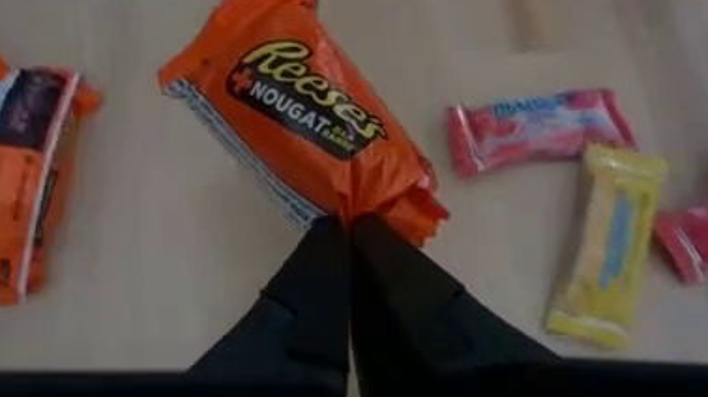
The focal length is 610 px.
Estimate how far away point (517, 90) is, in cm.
21.3
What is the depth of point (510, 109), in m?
0.199
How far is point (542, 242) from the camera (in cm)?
19.2
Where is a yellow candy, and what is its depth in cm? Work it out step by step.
Pixel: (590, 313)
Edges: (585, 340), (629, 150)
Span in the image = √((629 - 585)² + (340 - 150)²) = 195 px
Actual span ≈ 6.2 cm
Distance from the camera = focal length · actual span / span in the image = 610 · 6.2 / 195 = 19.4 cm
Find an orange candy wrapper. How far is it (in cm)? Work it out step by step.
Pixel: (278, 94)
Edges: (213, 11), (431, 232)
Span in the image = √((431 - 213)² + (232 - 11)²) = 310 px
Actual span ≈ 6.1 cm
Distance from the camera = focal length · actual span / span in the image = 610 · 6.1 / 310 = 12.0 cm
